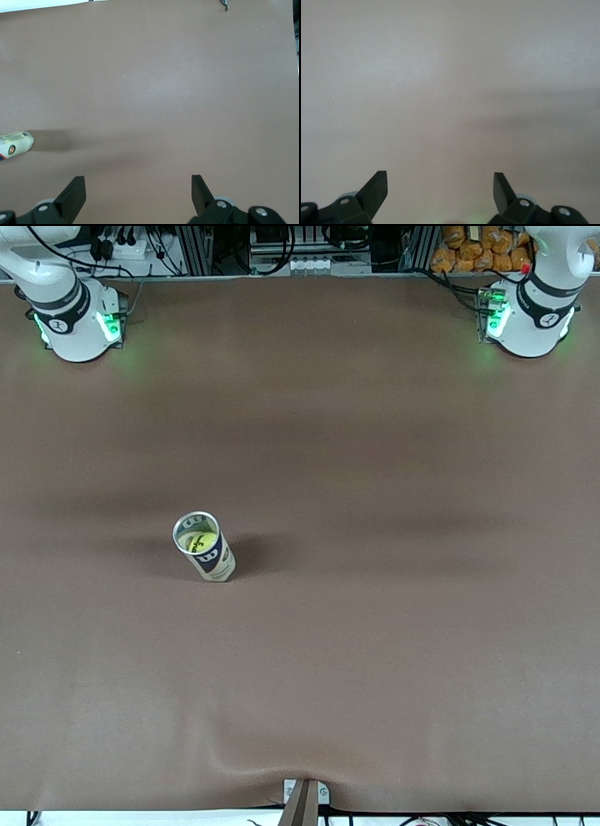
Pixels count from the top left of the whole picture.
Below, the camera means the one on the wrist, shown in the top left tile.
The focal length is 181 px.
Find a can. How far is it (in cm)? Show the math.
Position in the image: (15, 144)
Edge pixels: (14, 132), (17, 154)
Size in pixels = sqrt((17 - 14)**2 + (154 - 132)**2) = 22 px
True size ~ 7.0 cm
Depth = focal length * true size / size in pixels = 181 * 7.0 / 22 = 57.6 cm
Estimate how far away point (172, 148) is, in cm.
66.1
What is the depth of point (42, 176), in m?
0.64
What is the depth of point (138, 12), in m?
0.63
